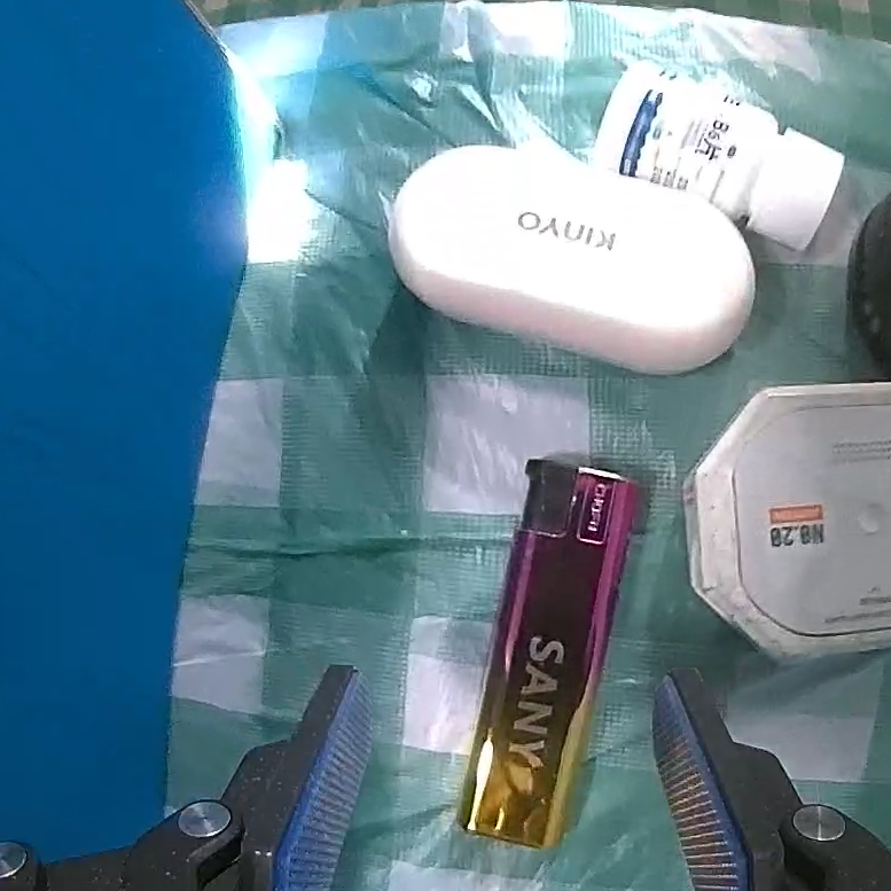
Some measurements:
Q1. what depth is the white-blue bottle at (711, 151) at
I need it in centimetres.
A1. around 12.5 centimetres

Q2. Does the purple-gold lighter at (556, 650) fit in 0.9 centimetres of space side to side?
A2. no

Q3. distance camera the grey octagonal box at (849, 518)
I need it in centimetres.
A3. around 12.2 centimetres

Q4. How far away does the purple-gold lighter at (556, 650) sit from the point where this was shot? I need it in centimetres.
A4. around 13.6 centimetres

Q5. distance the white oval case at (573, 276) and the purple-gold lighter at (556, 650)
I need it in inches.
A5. around 2.8 inches

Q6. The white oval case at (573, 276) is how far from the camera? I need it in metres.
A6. around 0.125 metres

